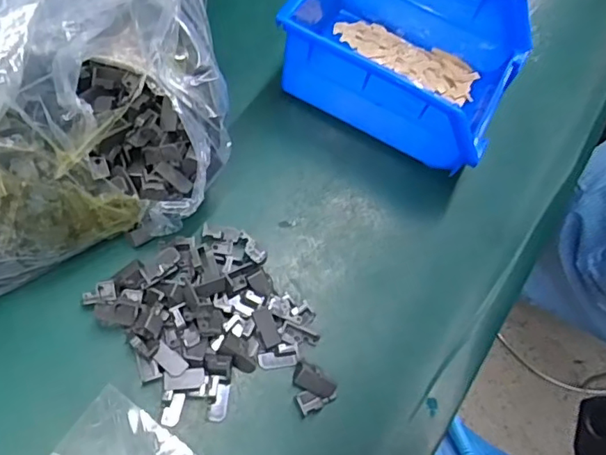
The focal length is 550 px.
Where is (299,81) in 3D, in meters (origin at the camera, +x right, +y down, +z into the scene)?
(-0.003, -0.094, 0.350)

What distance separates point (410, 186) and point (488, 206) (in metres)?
0.05

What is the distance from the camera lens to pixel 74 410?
275 mm

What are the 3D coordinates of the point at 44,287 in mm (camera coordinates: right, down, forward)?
(-145, 33, 296)

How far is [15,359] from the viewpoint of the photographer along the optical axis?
28.0 centimetres

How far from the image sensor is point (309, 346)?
1.010ft

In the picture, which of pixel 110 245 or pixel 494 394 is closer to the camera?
pixel 110 245

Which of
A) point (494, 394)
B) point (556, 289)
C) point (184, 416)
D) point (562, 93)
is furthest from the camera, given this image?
point (494, 394)

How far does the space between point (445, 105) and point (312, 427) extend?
184mm

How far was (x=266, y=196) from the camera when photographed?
34.2cm

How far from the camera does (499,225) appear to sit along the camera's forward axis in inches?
14.11

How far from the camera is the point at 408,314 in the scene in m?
0.33

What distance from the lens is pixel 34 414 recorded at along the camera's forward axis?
273 mm

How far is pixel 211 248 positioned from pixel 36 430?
0.13m

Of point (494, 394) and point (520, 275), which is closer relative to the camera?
point (520, 275)

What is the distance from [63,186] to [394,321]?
193 mm

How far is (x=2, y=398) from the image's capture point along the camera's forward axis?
273mm

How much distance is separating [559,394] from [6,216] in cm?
111.7

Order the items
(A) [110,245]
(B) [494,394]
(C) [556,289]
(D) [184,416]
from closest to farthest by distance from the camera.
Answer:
(D) [184,416]
(A) [110,245]
(C) [556,289]
(B) [494,394]

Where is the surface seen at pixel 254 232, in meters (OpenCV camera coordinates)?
(-0.030, 0.002, 0.331)

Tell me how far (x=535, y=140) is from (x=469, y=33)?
86 millimetres

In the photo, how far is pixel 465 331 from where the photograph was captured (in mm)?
319
